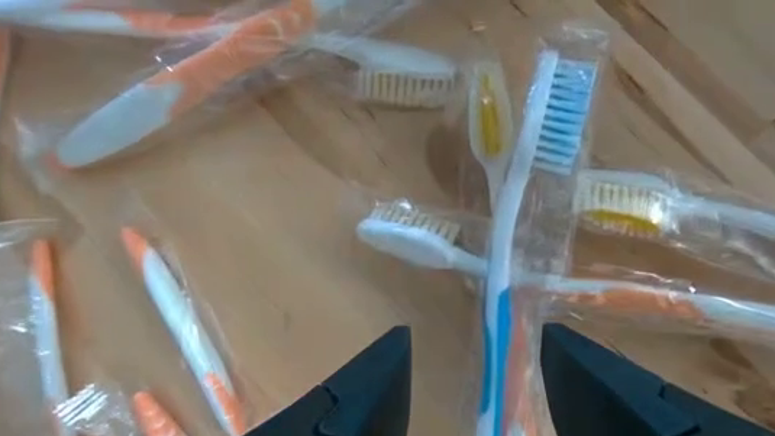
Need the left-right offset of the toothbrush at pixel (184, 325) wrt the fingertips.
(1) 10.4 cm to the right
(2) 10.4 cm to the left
2
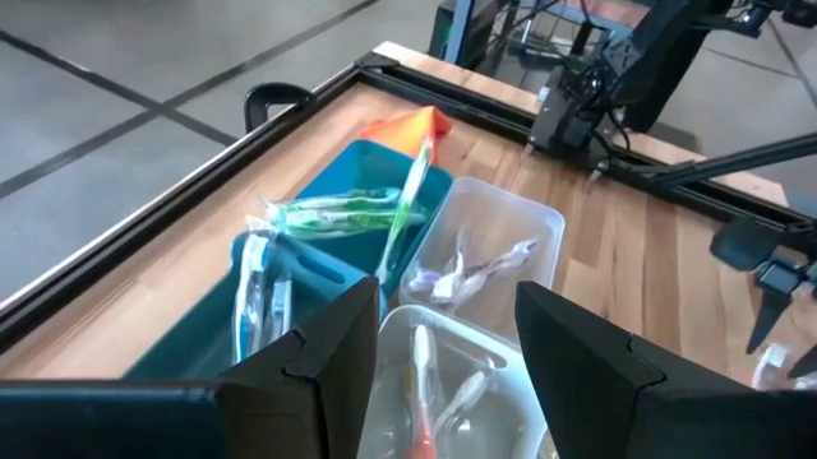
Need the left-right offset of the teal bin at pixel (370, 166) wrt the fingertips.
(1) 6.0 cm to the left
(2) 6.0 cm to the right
1
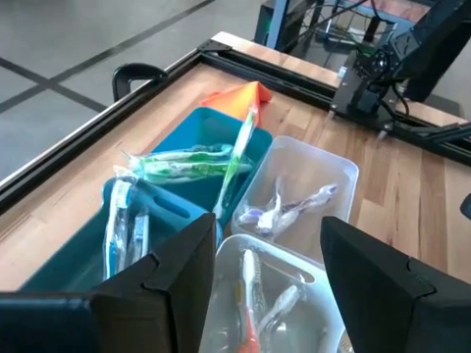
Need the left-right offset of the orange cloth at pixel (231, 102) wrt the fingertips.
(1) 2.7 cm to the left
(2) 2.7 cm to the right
1
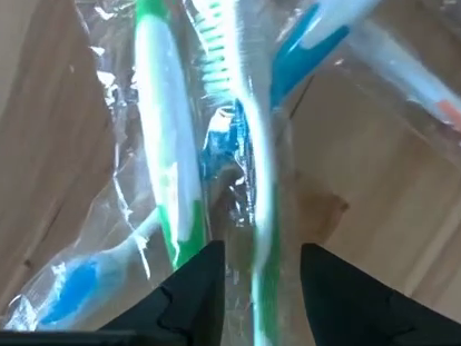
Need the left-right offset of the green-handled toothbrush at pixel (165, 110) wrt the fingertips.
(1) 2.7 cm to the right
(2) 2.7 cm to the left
2
